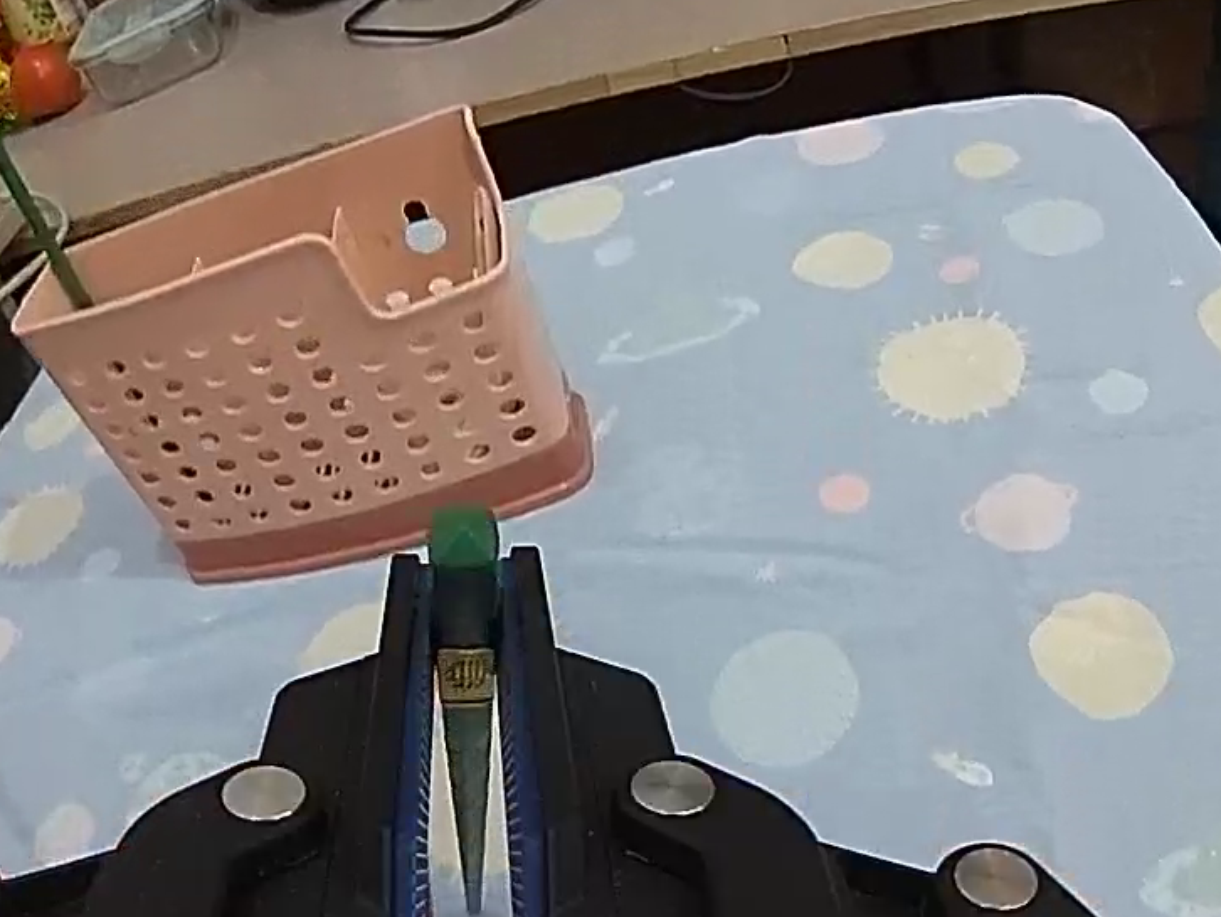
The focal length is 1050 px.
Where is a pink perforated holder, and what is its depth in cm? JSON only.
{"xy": [305, 359], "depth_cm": 36.3}
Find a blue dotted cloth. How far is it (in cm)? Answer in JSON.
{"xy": [967, 519], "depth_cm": 32.3}
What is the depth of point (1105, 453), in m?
0.319
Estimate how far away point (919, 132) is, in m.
0.519
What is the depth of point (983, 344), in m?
0.384
